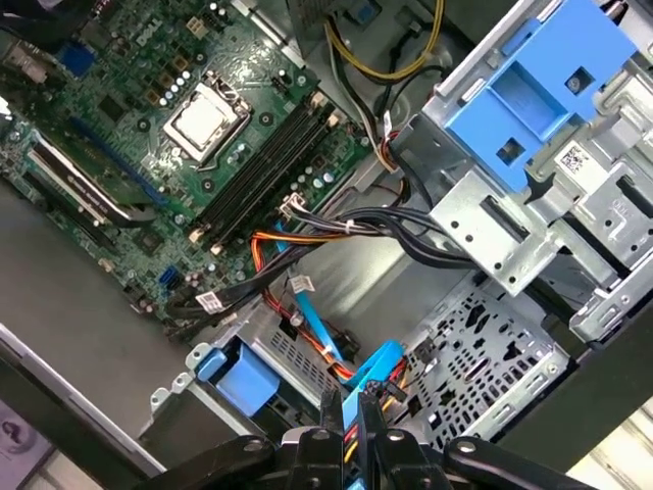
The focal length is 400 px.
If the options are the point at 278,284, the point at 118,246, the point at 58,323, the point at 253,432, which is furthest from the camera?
the point at 118,246

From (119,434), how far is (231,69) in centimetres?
27.7

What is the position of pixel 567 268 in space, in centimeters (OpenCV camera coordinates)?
(12.7, 1.0, 21.1)

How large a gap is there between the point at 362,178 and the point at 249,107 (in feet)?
0.36

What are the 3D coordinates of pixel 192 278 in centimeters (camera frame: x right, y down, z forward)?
(-11.5, 2.5, 34.5)

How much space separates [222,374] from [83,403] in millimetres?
73

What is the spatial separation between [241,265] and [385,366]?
0.607 feet

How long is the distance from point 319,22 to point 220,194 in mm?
156

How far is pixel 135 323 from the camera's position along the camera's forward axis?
0.33 meters

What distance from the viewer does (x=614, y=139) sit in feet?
0.61

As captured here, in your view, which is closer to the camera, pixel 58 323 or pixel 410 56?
pixel 58 323

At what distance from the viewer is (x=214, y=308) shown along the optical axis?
11.33 inches

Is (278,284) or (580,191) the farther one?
(278,284)

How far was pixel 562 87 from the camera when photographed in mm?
179

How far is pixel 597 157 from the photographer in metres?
0.19

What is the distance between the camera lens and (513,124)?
0.18 meters

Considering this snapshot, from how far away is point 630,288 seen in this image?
7.53 inches

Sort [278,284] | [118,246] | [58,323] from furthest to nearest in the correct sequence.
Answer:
[118,246]
[278,284]
[58,323]

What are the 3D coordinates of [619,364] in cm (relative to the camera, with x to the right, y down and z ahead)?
(13.9, 5.5, 18.9)

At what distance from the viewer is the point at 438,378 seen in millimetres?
290

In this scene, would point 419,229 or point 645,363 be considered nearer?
point 645,363

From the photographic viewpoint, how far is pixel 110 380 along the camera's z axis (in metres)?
0.26

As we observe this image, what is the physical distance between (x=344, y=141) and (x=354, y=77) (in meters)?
0.05
